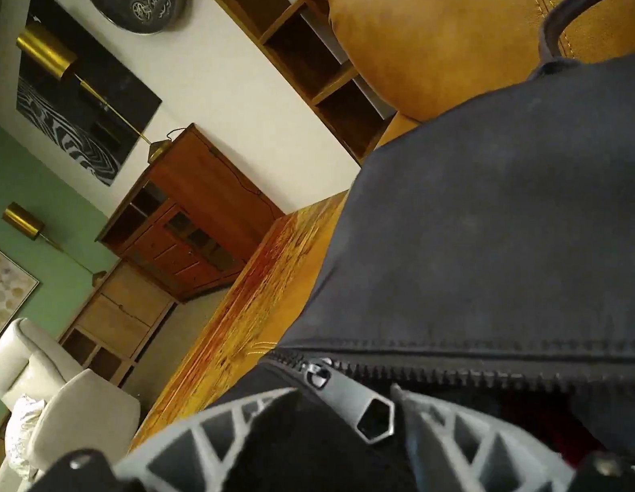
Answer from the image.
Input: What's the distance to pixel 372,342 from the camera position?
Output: 112 mm.
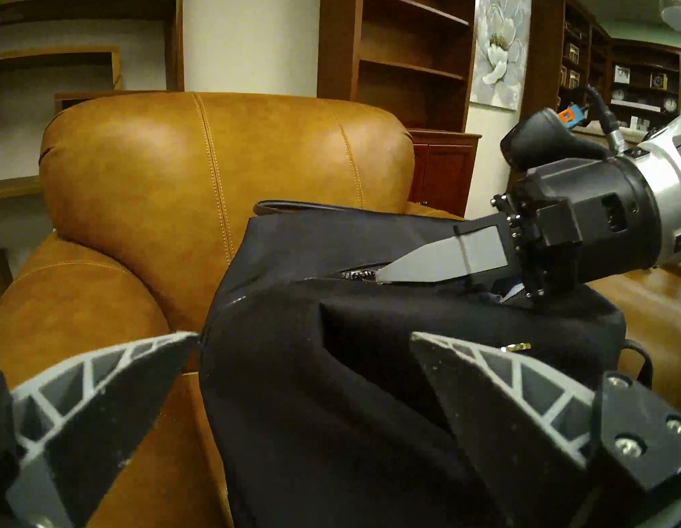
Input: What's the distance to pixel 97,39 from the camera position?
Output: 1052 mm.
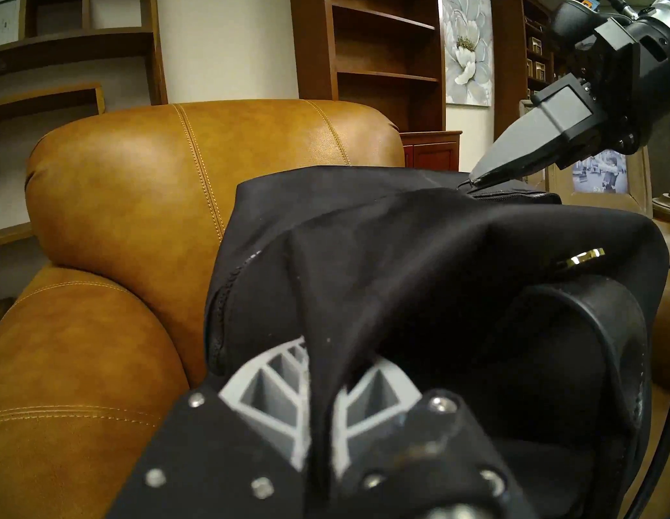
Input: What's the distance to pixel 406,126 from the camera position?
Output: 2211 mm.
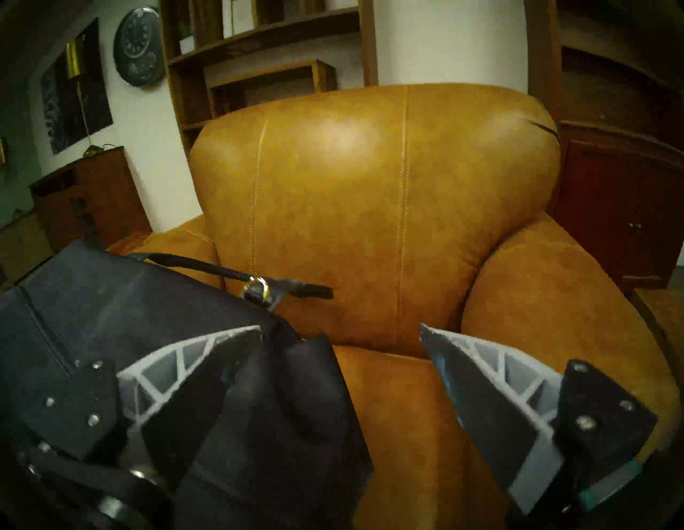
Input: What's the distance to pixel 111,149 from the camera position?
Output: 1845 mm.
